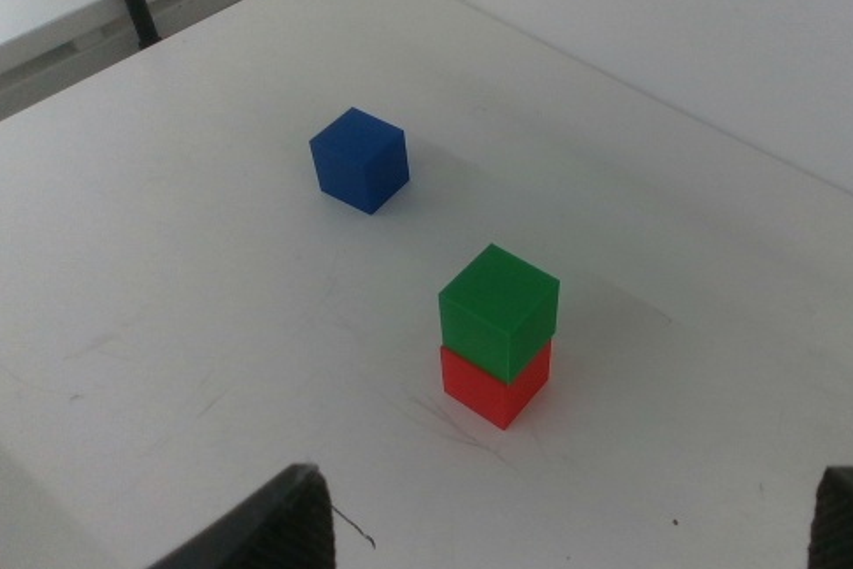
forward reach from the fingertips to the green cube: 32.1 centimetres.
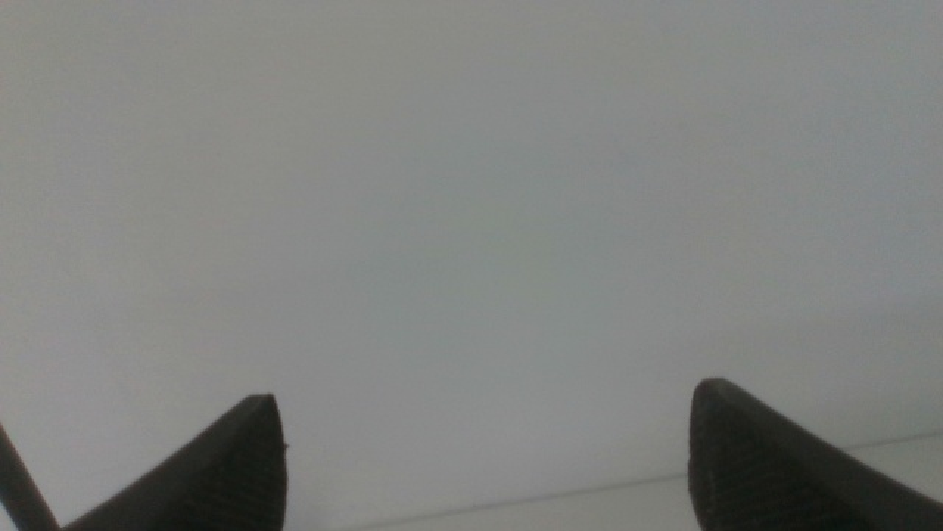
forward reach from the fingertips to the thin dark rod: 23.7 centimetres.
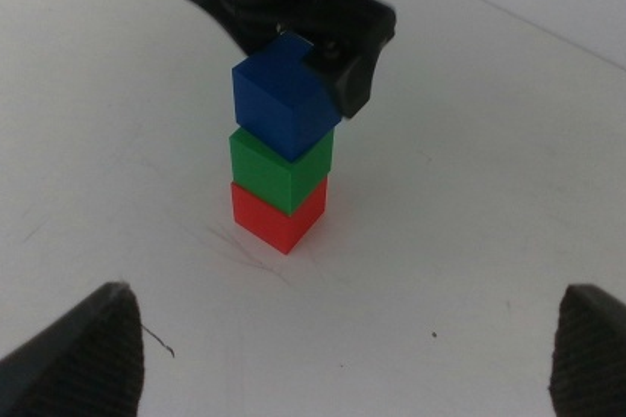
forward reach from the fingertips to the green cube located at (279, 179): 31.2 centimetres.
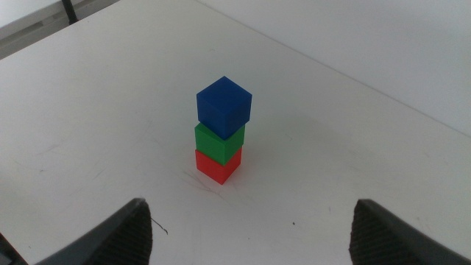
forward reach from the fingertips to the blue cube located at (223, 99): 29.3 centimetres.
